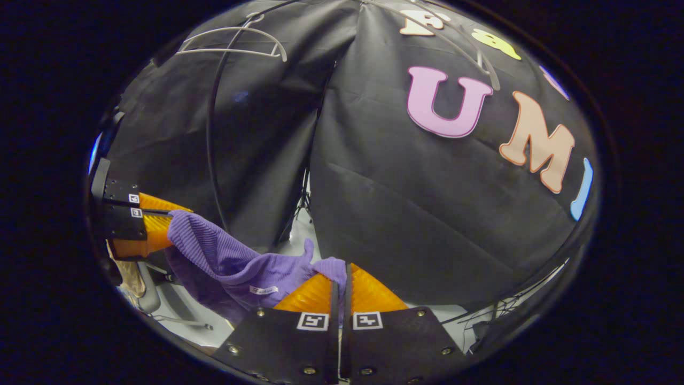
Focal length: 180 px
Operator: Please tell me whether the surface at (481, 183) or the surface at (418, 132) is farther from the camera.
Robot: The surface at (418, 132).
Operator: distance the surface at (315, 289) and the surface at (481, 183)
(in cm)
Robot: Approx. 57.7 centimeters.
Operator: How far into the scene is the surface at (227, 93), counting from the camera, in cm?
Robot: Approx. 35.5 centimeters.
Operator: What is the Euclidean distance between the surface at (418, 132) and the surface at (255, 147), in cm?
Robot: Approx. 60.9 centimeters.
Operator: Relative to the surface at (315, 289), how far back does the surface at (457, 110) sit, in cm?
Robot: Approx. 30.1 centimeters.
Operator: The surface at (255, 147) vs the surface at (466, 124): is the first one farther from the camera? Write 1 for yes and 0 for no.
Robot: 1
